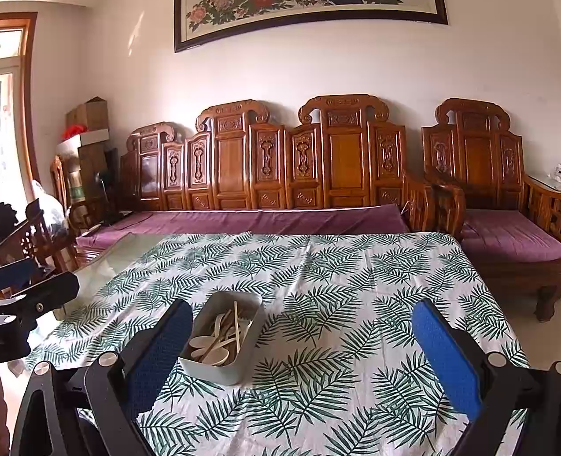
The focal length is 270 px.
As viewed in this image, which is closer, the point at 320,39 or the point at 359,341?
the point at 359,341

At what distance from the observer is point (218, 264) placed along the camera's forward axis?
81.7 centimetres

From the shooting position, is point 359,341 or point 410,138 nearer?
point 359,341

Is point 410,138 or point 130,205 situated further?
point 130,205

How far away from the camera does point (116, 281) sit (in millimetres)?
762

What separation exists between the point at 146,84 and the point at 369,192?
180.8cm

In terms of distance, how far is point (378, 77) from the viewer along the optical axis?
131.5 cm

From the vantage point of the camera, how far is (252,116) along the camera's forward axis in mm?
1568

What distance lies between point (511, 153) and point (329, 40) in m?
1.293

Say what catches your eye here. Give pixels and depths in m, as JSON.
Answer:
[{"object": "white rectangular tin", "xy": [221, 364], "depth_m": 0.426}]

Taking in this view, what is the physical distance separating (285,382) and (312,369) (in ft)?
0.175

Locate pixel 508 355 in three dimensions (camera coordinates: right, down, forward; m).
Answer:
(0.421, 0.244, 0.330)

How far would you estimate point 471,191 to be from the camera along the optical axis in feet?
4.144

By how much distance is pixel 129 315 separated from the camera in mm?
597

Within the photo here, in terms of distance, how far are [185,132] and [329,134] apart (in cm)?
100.4

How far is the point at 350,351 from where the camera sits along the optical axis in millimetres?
450

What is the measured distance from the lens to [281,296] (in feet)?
2.089

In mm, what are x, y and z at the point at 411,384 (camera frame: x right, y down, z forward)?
(209, 259, 352)
